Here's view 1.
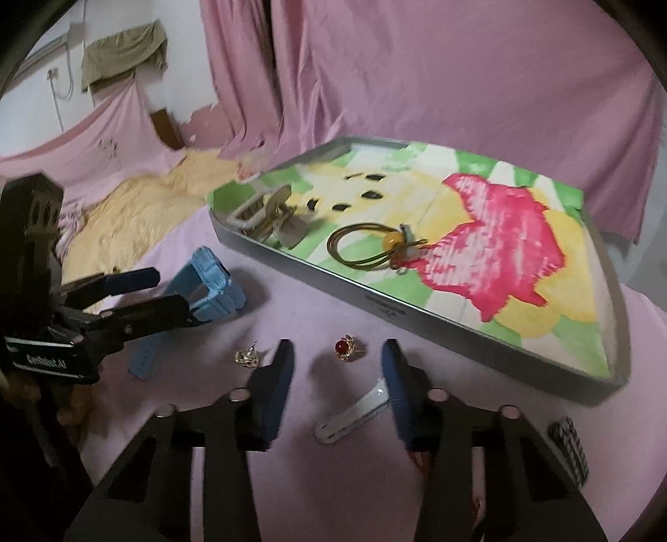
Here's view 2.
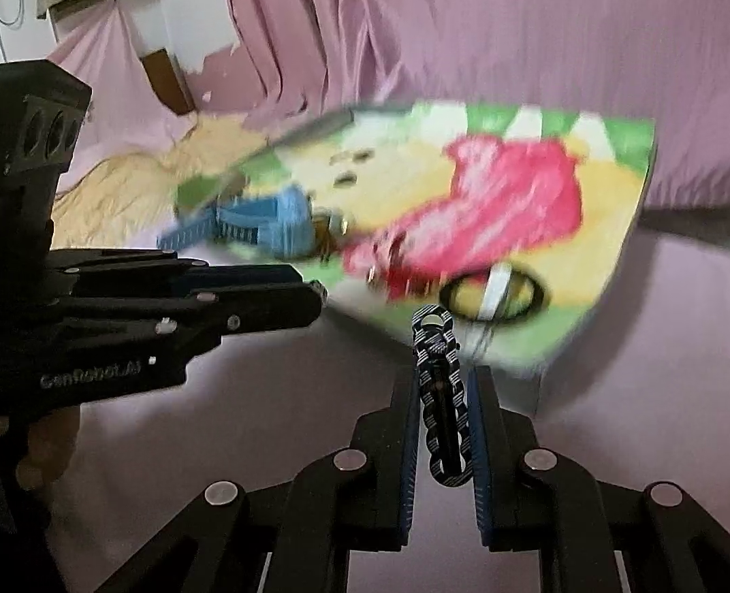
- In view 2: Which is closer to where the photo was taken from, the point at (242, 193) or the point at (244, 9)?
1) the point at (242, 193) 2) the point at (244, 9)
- 1)
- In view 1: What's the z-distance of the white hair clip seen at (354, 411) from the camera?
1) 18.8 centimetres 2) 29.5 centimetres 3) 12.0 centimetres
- 3)
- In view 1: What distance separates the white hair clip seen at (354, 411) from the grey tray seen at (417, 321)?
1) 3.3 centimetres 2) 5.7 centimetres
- 2)
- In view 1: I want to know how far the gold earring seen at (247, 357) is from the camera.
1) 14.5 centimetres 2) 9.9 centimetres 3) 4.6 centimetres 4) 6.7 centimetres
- 1)
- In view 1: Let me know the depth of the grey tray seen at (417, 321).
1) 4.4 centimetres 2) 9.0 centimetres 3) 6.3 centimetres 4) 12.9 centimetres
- 4)
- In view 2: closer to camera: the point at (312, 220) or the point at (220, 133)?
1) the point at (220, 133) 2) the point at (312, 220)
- 2)
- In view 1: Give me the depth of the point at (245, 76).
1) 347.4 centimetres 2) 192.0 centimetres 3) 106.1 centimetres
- 3)
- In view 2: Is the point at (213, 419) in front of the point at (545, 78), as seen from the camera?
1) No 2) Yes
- 2)
